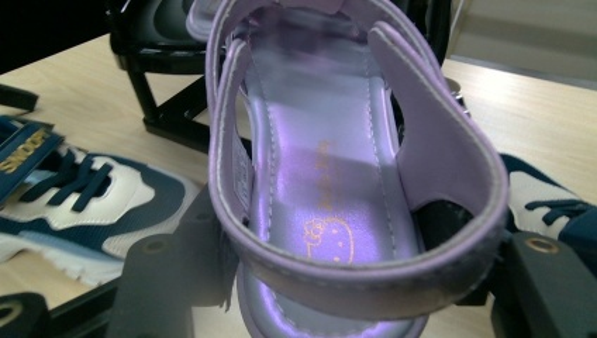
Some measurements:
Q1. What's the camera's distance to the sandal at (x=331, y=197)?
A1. 0.09 m

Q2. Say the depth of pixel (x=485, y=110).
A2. 0.37 m

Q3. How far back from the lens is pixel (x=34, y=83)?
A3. 0.41 m

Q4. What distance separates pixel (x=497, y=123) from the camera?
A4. 0.35 m

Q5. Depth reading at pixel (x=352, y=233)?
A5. 0.09 m

